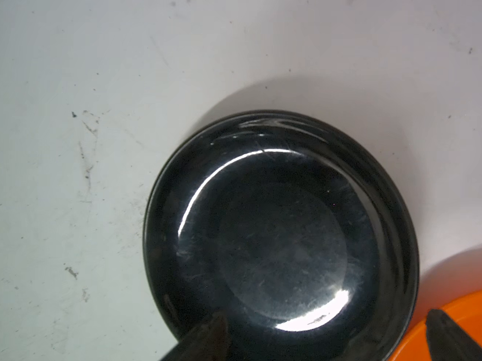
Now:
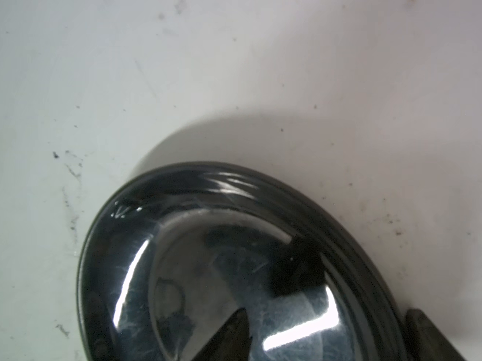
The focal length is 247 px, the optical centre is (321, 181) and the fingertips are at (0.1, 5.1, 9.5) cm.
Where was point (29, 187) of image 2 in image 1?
[45, 144]
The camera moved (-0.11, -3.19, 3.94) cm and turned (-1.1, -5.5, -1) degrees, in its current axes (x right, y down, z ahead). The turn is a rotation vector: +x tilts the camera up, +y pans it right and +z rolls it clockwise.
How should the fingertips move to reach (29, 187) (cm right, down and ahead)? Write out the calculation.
Match in image 1: (45, 144)
Lens distortion: small
Without the rotation = (45, 144) rotated by (1.1, 5.5, 1) degrees = (93, 139)
Shift in x = 93 − 29 = 64 px
Pixels from centre = 93 − 321 = -228 px
Depth = (focal length × move right − pixels from centre × move ahead) ÷ shift = (247 × (-0.11) − (-228) × 3.94) ÷ 64 = (-27.17 − (-898.32)) ÷ 64 = 871.15 ÷ 64 = 13.6 cm
Right of the camera = (x − centre x) × depth ÷ focal length = (29 − 321) × 13.6 ÷ 247 = -16.1 cm
Down from the camera = (y − centre y) × depth ÷ focal length = (187 − 181) × 13.6 ÷ 247 = 0.3 cm
Offset = (right, down, depth) − fingertips = (-16.1, 0.3, 13.6) − (0.1, 5.1, 9.5) = (-16.2, -4.8, 4.1) cm
Between the fingers? no
